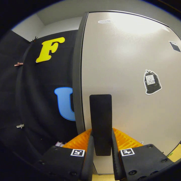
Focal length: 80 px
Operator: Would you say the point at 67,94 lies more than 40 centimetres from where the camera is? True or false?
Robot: true
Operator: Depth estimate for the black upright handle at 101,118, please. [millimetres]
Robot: Estimated at 99 millimetres.
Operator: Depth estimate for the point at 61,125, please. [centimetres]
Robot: It's about 62 centimetres away.
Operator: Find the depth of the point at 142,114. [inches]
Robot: 6 inches, roughly.
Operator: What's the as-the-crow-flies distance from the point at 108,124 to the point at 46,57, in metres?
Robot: The distance is about 0.77 metres.
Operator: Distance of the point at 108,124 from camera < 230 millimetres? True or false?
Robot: true
